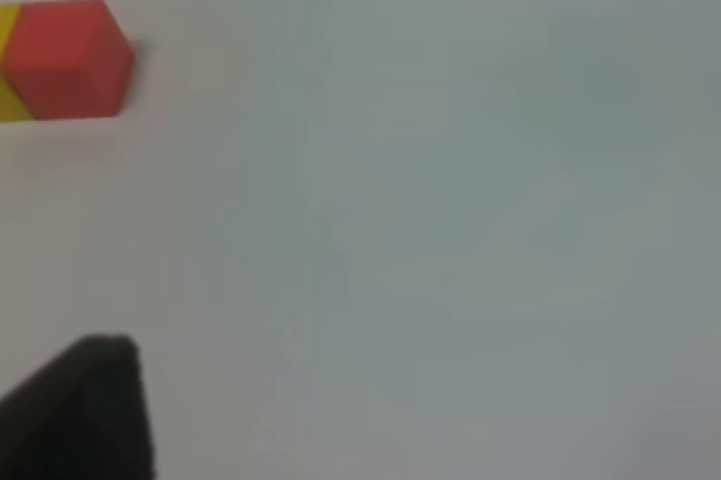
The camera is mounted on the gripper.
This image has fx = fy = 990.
* **the red block near <69, 57> offset left or right of the jaws (cm):** 16.2 left
* **fingers to the red block near <69, 57> forward along the gripper's axis (cm):** 32.2
